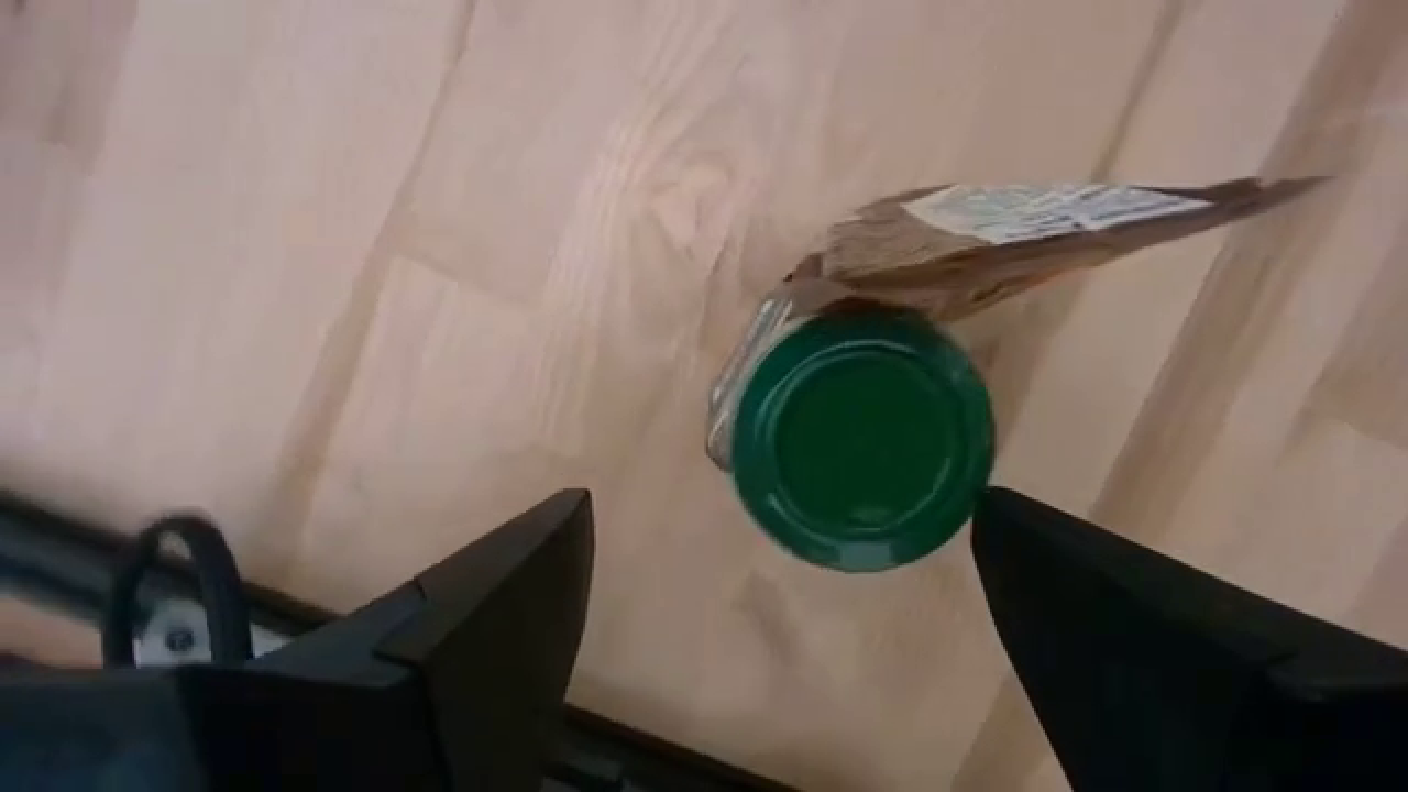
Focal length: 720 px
Operator: Which side edge of the image, left or right, would the brown packet at (940, 249) reach first if pushed sideways along the shortest route out?
Robot: right
Operator: After spinning the image half a turn, is the brown packet at (940, 249) on the right-hand side?
Robot: no
